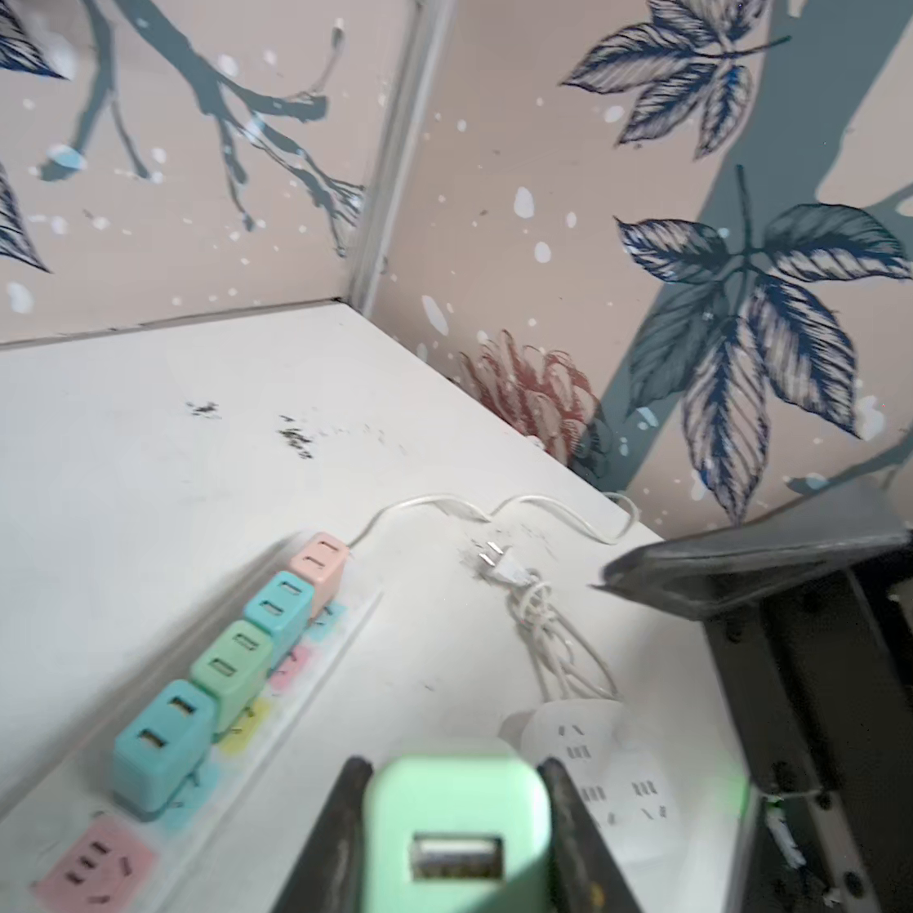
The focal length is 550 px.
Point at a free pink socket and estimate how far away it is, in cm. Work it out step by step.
Location: (93, 874)
Opposite edges: (68, 850), (128, 906)
Span in the image = sqrt((128 - 68)^2 + (906 - 850)^2) = 82 px
Real span: about 3.5 cm
Distance = focal length * real span / span in the image = 550 * 3.5 / 82 = 23.5 cm
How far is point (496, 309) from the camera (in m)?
0.766
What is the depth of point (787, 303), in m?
0.563
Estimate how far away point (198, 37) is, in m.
0.540
